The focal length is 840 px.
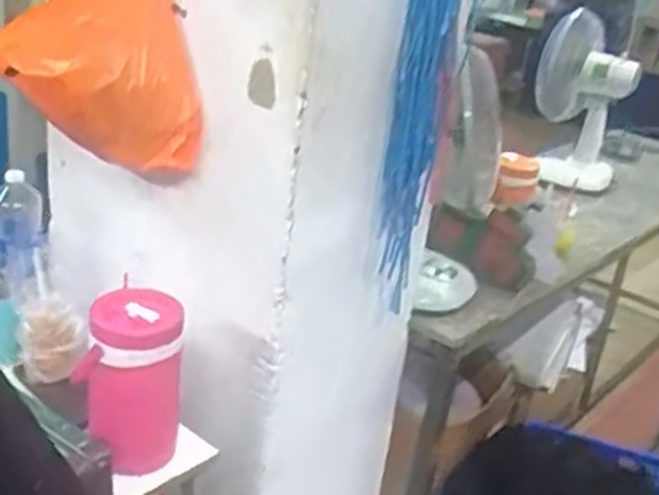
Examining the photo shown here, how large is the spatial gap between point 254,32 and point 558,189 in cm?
176.3

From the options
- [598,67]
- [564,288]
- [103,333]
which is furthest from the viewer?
[598,67]

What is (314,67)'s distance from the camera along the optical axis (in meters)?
1.23

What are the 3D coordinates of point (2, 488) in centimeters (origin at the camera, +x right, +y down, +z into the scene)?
(-12.7, 9.3, 31.8)

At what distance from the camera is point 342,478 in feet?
6.05

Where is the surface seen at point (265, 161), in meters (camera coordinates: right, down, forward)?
(-0.104, -0.139, 1.337)

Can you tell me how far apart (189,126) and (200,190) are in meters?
0.12

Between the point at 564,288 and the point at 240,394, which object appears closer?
the point at 240,394

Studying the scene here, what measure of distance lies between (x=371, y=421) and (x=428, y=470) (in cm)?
23.2

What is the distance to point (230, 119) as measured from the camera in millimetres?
1353

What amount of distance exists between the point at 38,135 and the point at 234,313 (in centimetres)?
60.5

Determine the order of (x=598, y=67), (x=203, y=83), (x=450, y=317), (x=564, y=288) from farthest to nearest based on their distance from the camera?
(x=598, y=67)
(x=564, y=288)
(x=450, y=317)
(x=203, y=83)

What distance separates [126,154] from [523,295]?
1.14 meters

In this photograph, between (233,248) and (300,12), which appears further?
(233,248)

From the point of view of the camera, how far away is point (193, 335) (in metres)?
1.59

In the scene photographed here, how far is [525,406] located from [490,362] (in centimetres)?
20.3

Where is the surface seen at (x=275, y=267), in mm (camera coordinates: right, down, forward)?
(-91, 34, 1395)

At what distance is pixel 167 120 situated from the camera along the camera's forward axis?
4.497 ft

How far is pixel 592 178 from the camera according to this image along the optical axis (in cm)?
271.6

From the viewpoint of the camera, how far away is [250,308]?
4.810ft

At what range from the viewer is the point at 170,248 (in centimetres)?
154.6

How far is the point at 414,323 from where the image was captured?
6.145 feet
